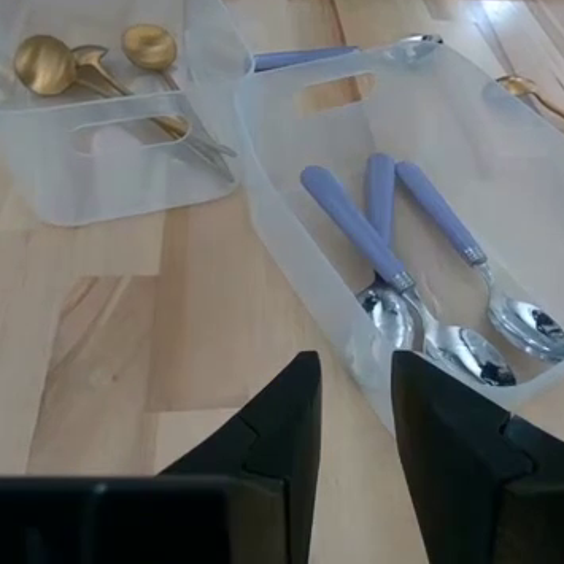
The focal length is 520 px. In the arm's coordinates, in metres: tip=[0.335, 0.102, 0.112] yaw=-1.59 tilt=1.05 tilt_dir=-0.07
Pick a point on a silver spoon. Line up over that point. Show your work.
Silver spoon: at (456, 347)
Going straight down, the gripper lands at: (313, 531)
Offset right in the picture ≈ 0.069 m
Offset up in the picture ≈ 0.081 m
Picture right, in the arm's axes = (cos(yaw), sin(yaw)) = (cos(-1.59), sin(-1.59)) = (-0.019, -1.000)
Picture up, in the arm's axes = (-sin(yaw), cos(yaw)) = (1.000, -0.019)
Move = offset right × picture right + offset up × picture up = 0.069 × (-0.019, -1.000) + 0.081 × (1.000, -0.019) = (0.080, -0.071) m
Goal = tip + move = (0.335, 0.102) + (0.080, -0.071) = (0.415, 0.031) m
Distance to move = √(0.080² + (-0.071)²) = 0.107 m
Lined up before moving (within 0.02 m)? 0.107 ≥ 0.02, so no
